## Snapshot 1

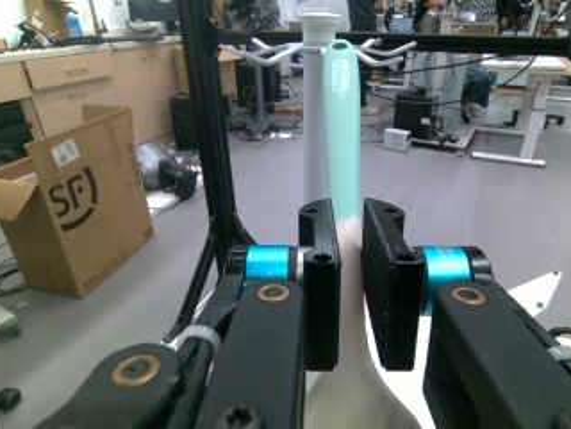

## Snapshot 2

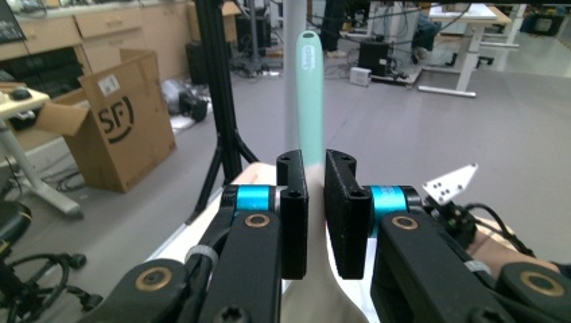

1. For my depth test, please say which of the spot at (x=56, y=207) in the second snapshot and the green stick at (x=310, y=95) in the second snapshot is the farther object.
the spot at (x=56, y=207) in the second snapshot
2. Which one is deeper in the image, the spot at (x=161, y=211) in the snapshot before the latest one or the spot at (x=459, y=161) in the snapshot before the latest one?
the spot at (x=459, y=161) in the snapshot before the latest one
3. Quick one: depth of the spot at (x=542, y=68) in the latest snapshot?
about 3.51 m
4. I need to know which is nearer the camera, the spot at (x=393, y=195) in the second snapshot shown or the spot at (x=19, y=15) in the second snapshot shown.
the spot at (x=393, y=195) in the second snapshot shown
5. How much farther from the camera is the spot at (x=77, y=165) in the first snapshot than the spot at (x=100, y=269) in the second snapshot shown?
0.34 m
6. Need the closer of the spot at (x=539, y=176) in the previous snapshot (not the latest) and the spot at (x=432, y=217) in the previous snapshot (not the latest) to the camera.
the spot at (x=432, y=217) in the previous snapshot (not the latest)
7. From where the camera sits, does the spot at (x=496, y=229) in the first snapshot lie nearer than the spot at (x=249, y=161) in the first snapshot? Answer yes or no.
yes
